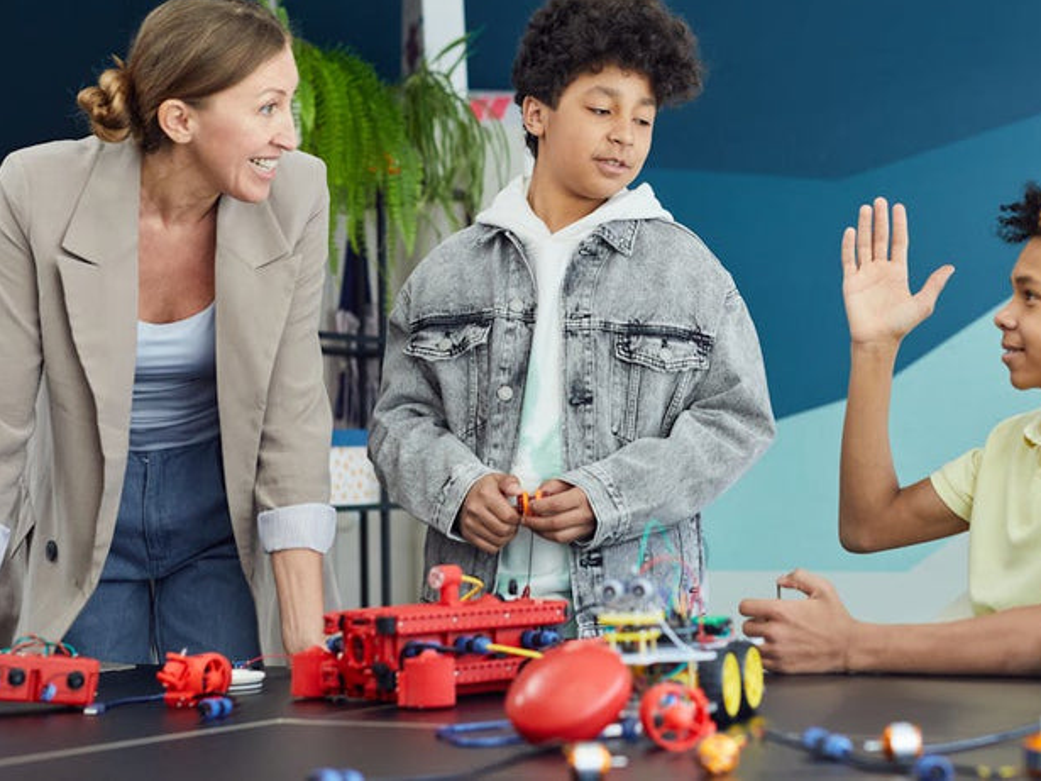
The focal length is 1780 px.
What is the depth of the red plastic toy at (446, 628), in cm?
150.5
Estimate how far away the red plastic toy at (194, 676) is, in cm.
154.4
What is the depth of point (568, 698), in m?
1.19
